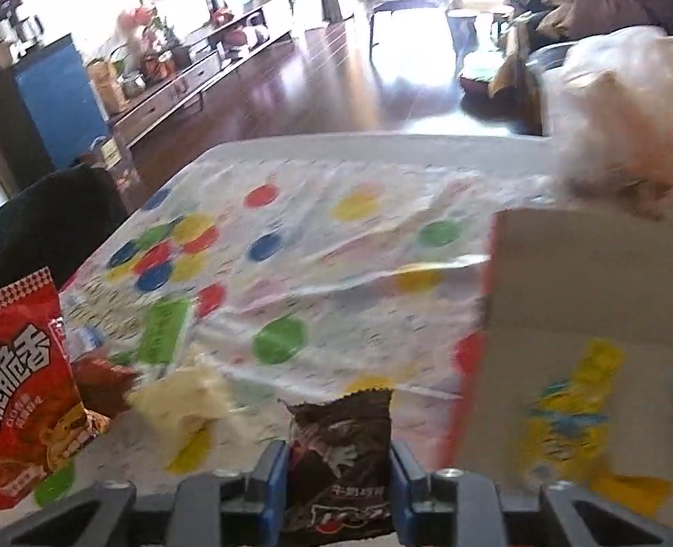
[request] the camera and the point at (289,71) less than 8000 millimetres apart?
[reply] Yes
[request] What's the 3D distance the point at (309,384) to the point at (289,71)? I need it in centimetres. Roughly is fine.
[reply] About 371 centimetres, straight-line.
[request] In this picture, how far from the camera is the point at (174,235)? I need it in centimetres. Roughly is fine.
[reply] It's roughly 60 centimetres from the lens.
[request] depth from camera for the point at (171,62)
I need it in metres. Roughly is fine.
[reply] That's 2.96 metres.
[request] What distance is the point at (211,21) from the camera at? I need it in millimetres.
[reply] Around 3499 millimetres.
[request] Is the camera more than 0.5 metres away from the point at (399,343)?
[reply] No
